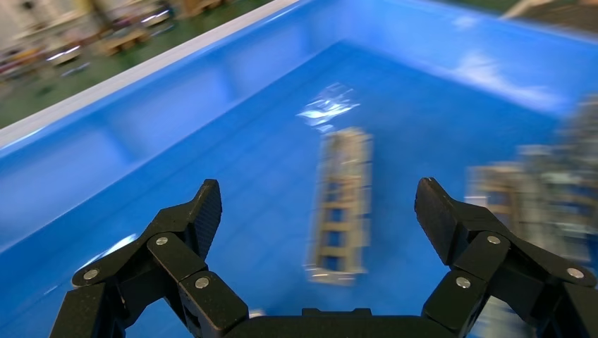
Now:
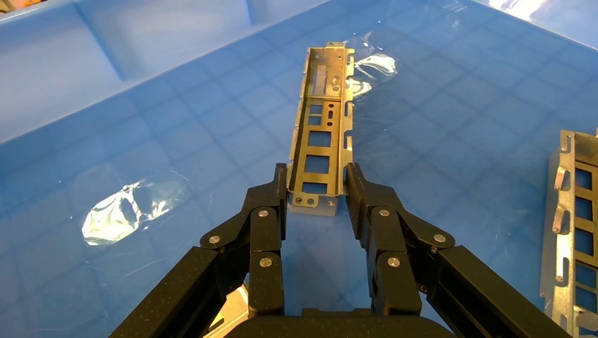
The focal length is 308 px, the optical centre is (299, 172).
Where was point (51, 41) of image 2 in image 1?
[76, 146]
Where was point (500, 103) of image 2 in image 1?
[436, 149]
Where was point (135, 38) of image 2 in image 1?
[142, 131]
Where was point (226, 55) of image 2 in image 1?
[216, 133]
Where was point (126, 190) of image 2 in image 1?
hidden
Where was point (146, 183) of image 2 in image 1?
hidden
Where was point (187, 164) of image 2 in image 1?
hidden
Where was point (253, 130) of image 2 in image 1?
[249, 195]
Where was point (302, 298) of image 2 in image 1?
hidden
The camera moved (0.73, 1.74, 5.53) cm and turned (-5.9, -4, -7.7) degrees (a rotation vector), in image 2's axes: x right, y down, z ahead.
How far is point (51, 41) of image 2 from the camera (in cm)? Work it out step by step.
In image 1: (76, 146)
Lens distortion: small
With the camera's turn undone = (76, 146) rotated by (5.9, 4, 7.7) degrees = (111, 88)
Disparity in x = 111 - 51 = 60 px
Pixels from centre = 111 - 299 = -188 px
Depth = (focal length * move right - pixels from centre * move ahead) / disparity = (308 * 0.73 - (-188) * 5.53) / 60 = (224.84 - (-1039.64)) / 60 = 1264.48 / 60 = 21.1 cm
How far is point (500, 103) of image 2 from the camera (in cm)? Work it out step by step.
In image 1: (436, 149)
Lens distortion: small
With the camera's turn undone = (436, 149) rotated by (5.9, 4, 7.7) degrees = (468, 136)
Disparity in y = 136 - 103 = 33 px
Pixels from centre = 136 - 172 = -36 px
Depth = (focal length * move down - pixels from centre * move ahead) / disparity = (308 * 1.74 - (-36) * 5.53) / 33 = (535.92 - (-199.08)) / 33 = 735 / 33 = 22.3 cm
